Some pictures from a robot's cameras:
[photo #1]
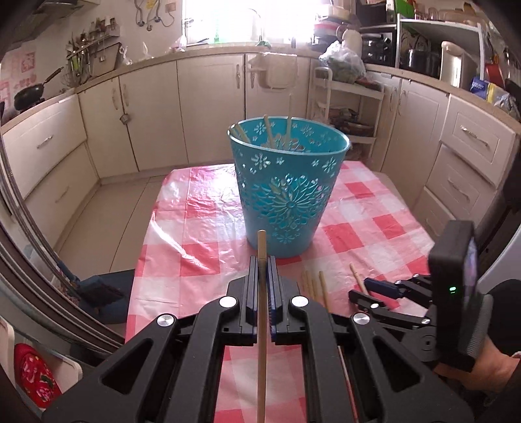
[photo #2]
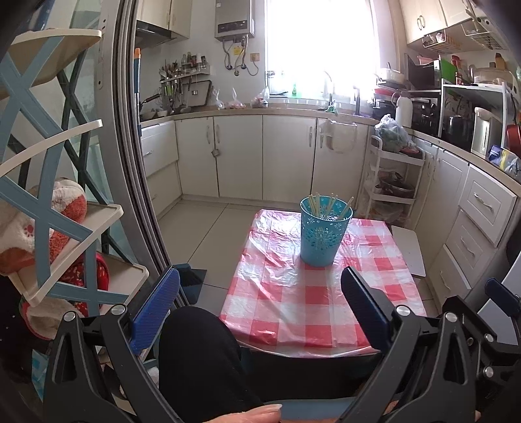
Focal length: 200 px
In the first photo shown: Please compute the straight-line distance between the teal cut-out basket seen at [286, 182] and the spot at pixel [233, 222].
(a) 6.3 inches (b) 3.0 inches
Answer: a
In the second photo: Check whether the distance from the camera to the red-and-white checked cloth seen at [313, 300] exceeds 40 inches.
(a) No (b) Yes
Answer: a
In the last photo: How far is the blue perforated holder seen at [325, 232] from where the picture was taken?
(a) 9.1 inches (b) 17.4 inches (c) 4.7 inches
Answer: b
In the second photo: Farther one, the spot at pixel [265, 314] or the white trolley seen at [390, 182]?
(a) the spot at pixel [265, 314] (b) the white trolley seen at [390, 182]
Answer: b
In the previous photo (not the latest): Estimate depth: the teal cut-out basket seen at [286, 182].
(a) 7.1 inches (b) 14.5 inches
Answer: a
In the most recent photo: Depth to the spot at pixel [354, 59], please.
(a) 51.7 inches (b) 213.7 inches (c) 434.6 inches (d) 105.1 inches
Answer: a
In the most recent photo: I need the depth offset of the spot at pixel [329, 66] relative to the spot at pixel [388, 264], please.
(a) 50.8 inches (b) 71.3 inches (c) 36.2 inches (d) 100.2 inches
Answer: c
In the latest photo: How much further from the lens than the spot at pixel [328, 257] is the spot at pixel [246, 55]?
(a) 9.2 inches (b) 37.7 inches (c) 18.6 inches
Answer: b
